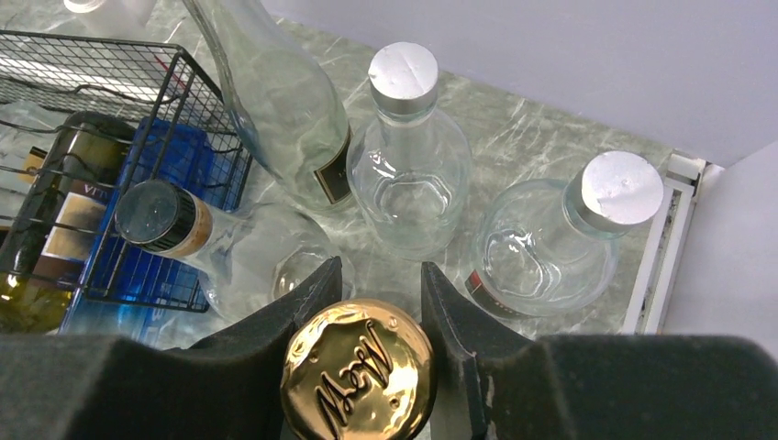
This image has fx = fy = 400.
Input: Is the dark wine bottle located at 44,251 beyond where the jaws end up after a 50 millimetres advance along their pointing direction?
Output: yes
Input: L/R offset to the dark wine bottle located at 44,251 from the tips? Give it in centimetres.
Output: left by 30.1 centimetres
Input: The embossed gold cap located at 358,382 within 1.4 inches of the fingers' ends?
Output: no
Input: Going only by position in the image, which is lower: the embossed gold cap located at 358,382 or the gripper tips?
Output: the embossed gold cap located at 358,382
